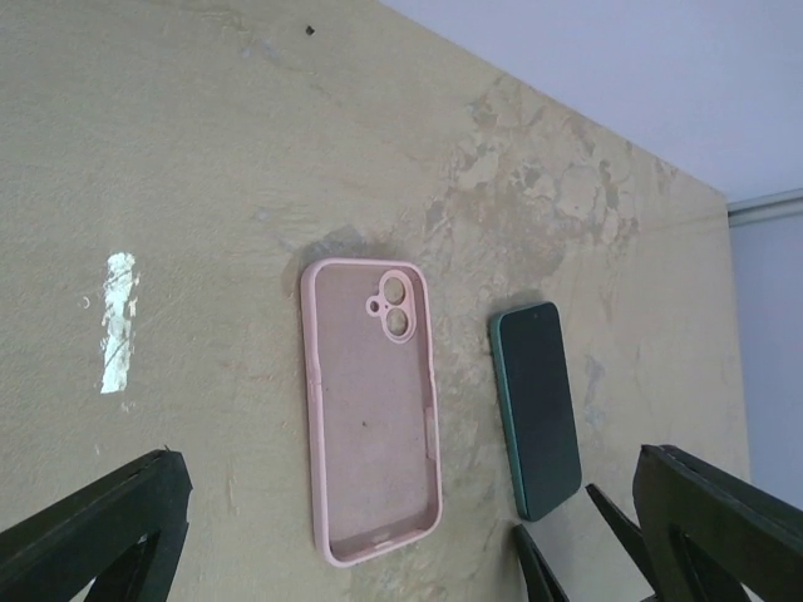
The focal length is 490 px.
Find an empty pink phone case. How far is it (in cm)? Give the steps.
Position in the image: (373, 408)
Endpoints: (362, 260), (380, 554)
Span in pixels = sqrt((380 - 362)**2 + (554 - 260)**2) = 295 px
Actual span ~ 15.6 cm
Depth = focal length * actual span / span in pixels = 490 * 15.6 / 295 = 25.9 cm
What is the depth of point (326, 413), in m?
0.248
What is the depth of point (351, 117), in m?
0.275
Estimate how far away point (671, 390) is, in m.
0.507
